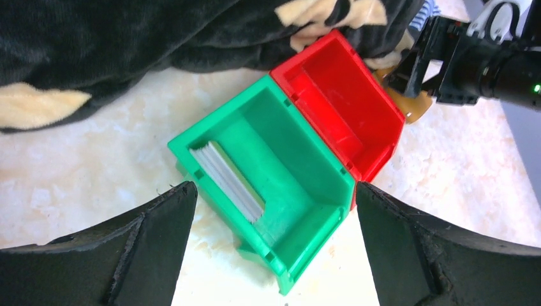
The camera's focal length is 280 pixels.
[request] Depth of the surface at (274, 32) from the viewer? (in m)
[reply] Somewhere near 0.290 metres.
[request] Depth of the surface at (13, 111) from the viewer? (in m)
[reply] Somewhere near 0.219 metres.
[request] Depth of the surface at (510, 196) from the viewer? (in m)
[reply] Somewhere near 0.525 metres.
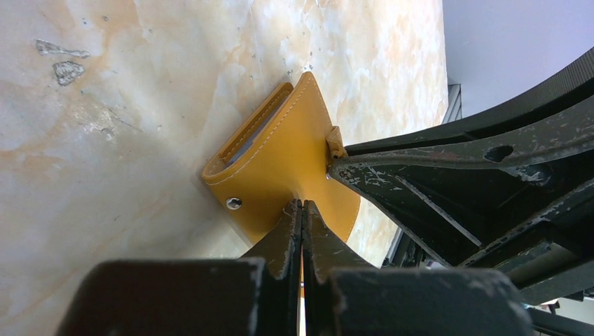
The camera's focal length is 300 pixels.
[request] Depth of the surface at (157, 225) from the viewer? (in m)
[reply] Somewhere near 0.110 metres.
[request] Depth of the surface at (17, 75) from the viewer? (in m)
[reply] Somewhere near 0.077 metres.
[request] Depth of the surface at (174, 19) from the viewer? (in m)
[reply] Somewhere near 0.109 metres.
